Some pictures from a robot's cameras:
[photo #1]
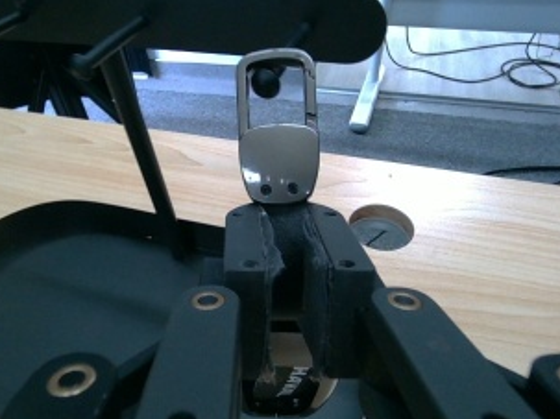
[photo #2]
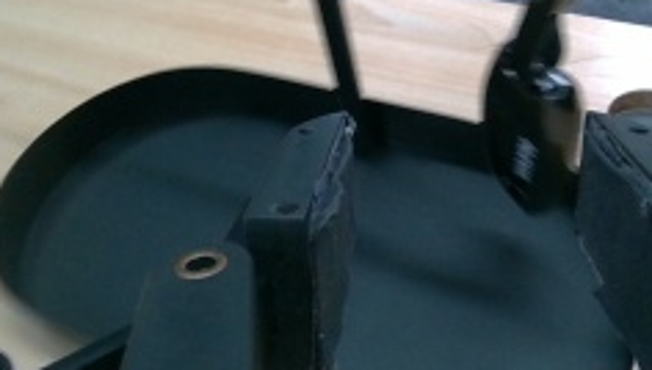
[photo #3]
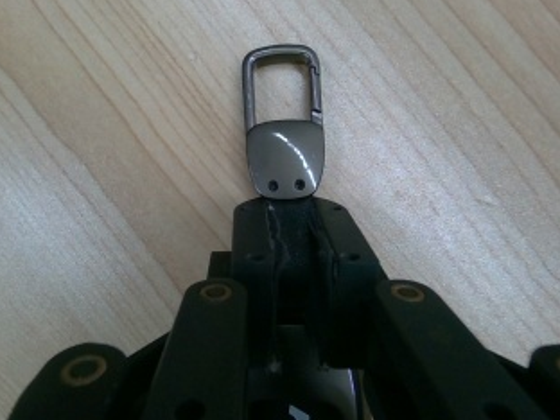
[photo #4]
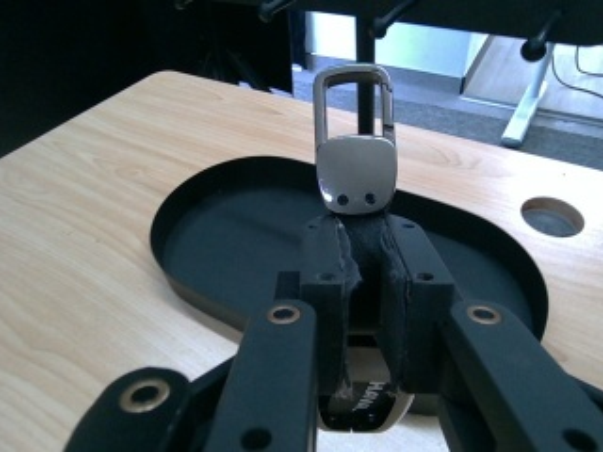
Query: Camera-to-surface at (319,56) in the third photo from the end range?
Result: approximately 15.2 inches
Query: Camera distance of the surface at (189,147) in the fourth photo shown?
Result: approximately 18.1 inches
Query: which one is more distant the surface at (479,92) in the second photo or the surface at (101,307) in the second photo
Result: the surface at (479,92) in the second photo
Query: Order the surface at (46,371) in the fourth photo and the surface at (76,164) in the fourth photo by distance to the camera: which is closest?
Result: the surface at (46,371) in the fourth photo
